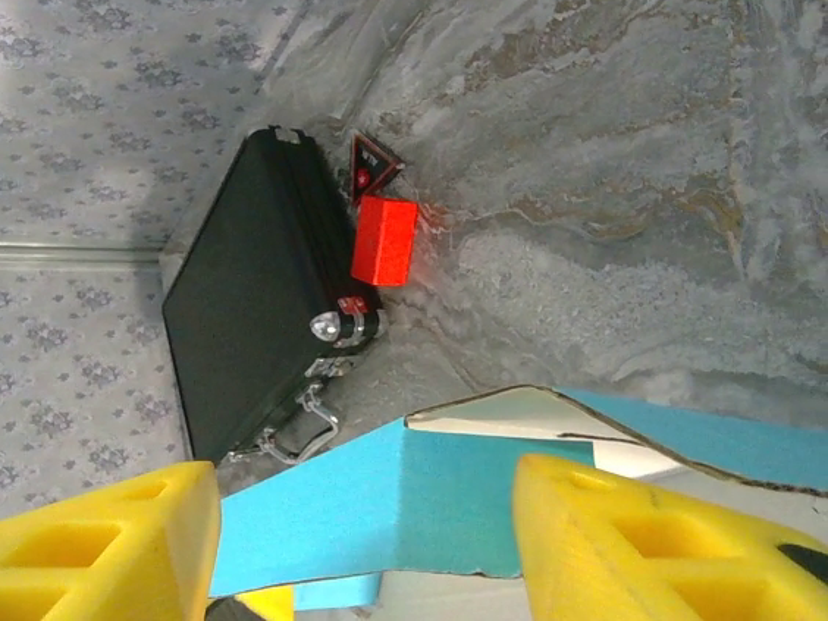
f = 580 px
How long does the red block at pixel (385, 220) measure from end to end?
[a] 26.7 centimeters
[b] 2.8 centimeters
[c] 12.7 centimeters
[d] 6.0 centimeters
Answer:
d
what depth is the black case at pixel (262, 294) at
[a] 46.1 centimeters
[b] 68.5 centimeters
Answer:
a
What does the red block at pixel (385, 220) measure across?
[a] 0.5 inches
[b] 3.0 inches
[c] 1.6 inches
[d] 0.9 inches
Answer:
c
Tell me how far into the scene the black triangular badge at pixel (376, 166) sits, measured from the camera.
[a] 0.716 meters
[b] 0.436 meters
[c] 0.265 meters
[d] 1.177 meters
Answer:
b
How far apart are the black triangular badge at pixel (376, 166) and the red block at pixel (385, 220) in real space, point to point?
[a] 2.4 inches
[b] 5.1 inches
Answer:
a
